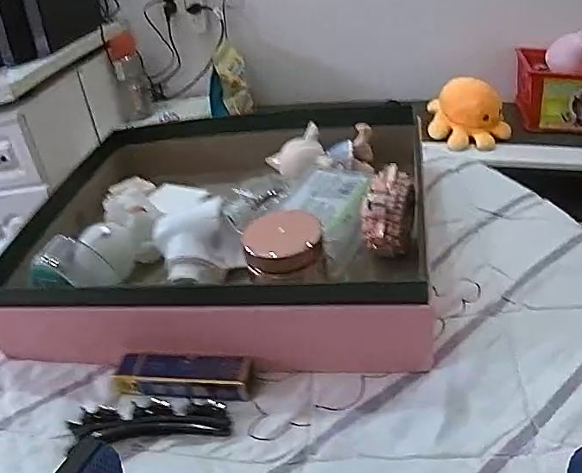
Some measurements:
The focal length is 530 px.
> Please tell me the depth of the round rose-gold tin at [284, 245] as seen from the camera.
282 mm
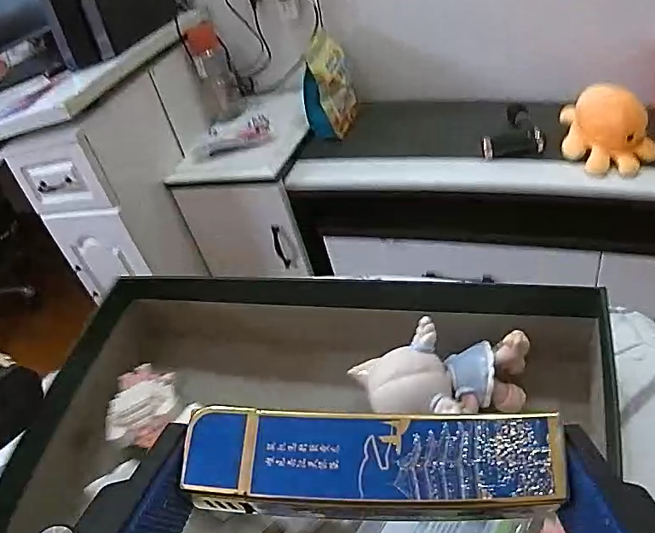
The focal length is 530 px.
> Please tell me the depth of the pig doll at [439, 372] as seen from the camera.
230 mm
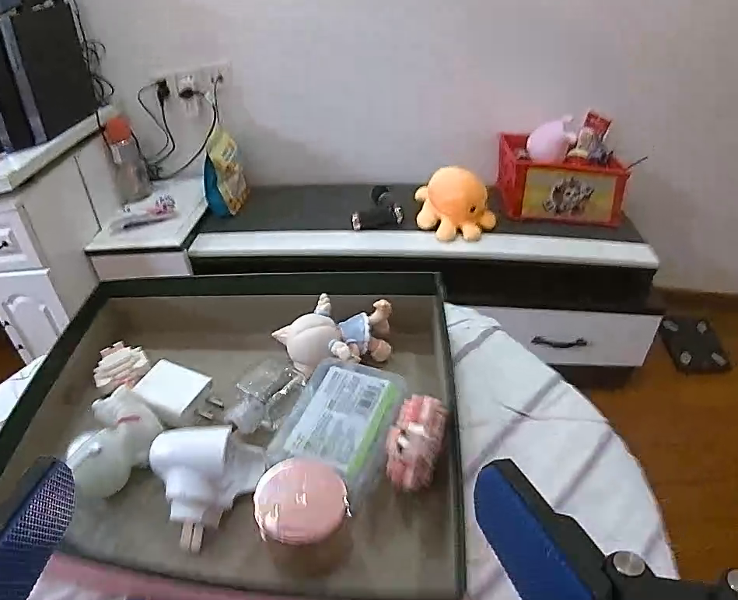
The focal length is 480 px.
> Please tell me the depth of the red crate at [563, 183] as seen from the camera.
1113 mm
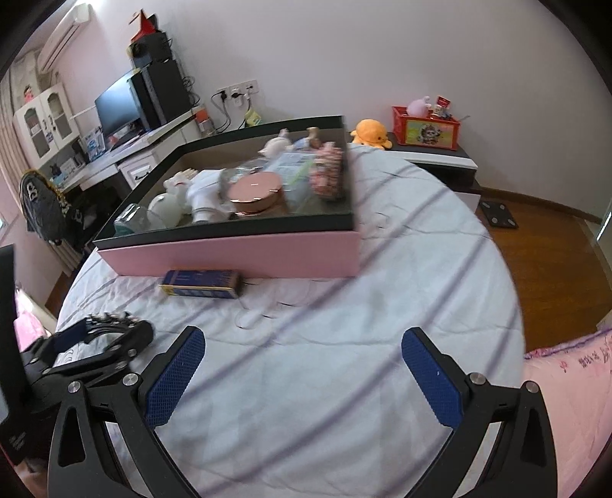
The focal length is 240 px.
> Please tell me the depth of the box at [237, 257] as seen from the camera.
174 mm
